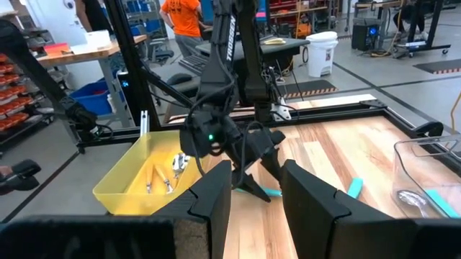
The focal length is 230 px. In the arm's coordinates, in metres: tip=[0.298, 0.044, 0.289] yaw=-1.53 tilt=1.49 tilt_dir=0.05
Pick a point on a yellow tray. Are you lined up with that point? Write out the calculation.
Yellow tray: pixel (133, 201)
Going straight down, the gripper lands: below the image
Offset right in the image ≈ -0.248 m
Offset up in the image ≈ 0.273 m
Image right, in the arm's axes = (cos(yaw), sin(yaw)) = (cos(-1.53), sin(-1.53)) = (0.041, -0.999)
Image up, in the arm's axes = (-sin(yaw), cos(yaw)) = (0.999, 0.041)
Move = offset right * image right + offset up * image up = -0.248 * (0.041, -0.999) + 0.273 * (0.999, 0.041) = (0.263, 0.259) m
Target = tip + move = (0.298, 0.044) + (0.263, 0.259) = (0.561, 0.303) m
Distance to move = sqrt(0.263^2 + 0.259^2) = 0.369 m
Lined up (within 0.02 m)? 0.369 >= 0.02, so no
